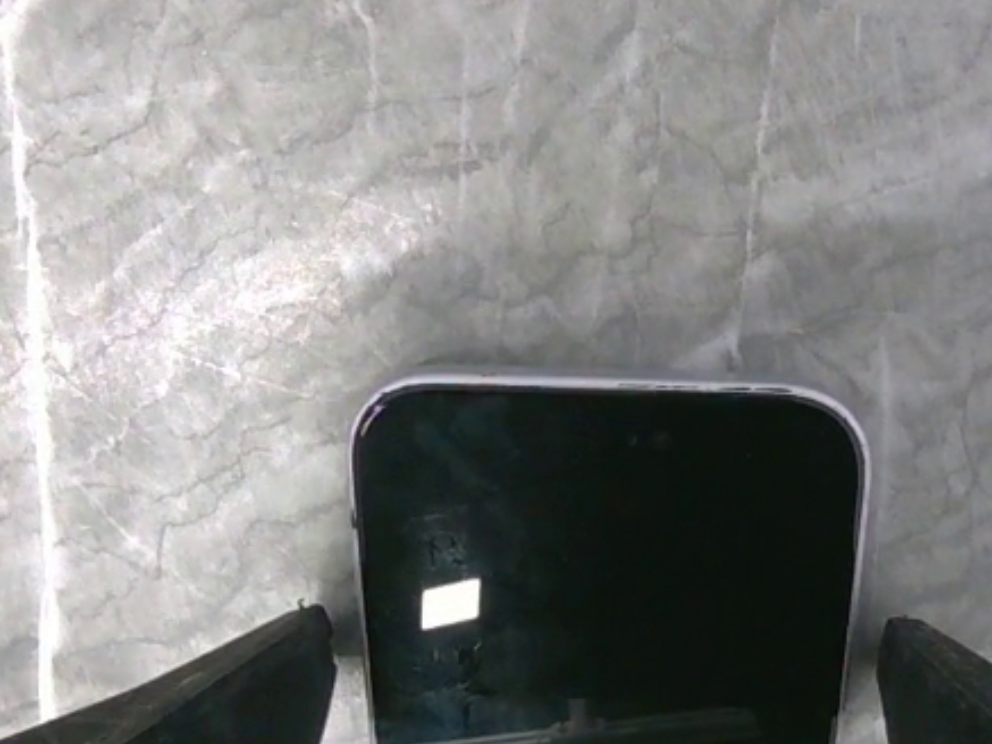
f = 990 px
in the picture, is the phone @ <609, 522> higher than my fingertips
yes
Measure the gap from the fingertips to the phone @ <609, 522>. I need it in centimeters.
2.1
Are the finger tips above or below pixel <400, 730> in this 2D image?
above
